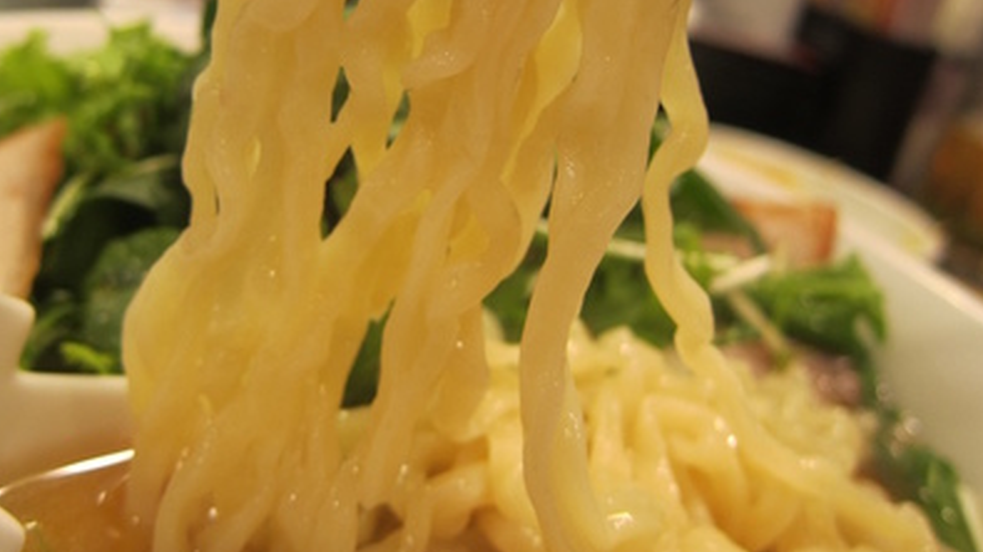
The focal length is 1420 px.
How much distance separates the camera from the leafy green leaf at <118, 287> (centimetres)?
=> 31.4 centimetres
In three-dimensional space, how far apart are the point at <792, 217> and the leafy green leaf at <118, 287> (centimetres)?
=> 18.6 centimetres
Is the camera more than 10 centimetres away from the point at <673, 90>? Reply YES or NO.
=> YES
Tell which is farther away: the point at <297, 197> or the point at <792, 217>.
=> the point at <792, 217>
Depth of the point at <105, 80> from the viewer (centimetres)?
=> 36.8 centimetres
